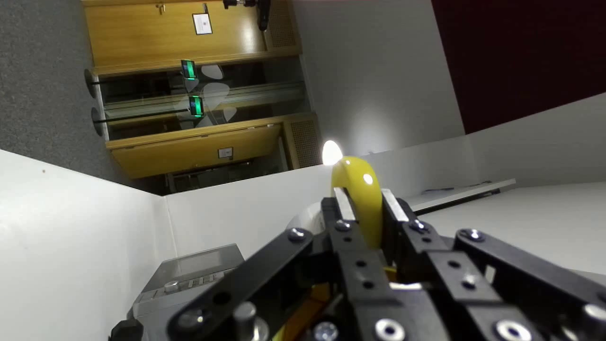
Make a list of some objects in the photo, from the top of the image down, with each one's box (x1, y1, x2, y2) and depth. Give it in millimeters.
1. wooden door: [85, 1, 266, 74], 4035 mm
2. green exit sign: [181, 60, 197, 80], 3848 mm
3. green exit sign: [189, 96, 204, 117], 3856 mm
4. wooden door: [112, 125, 281, 179], 4437 mm
5. gray electronic device: [133, 244, 243, 341], 733 mm

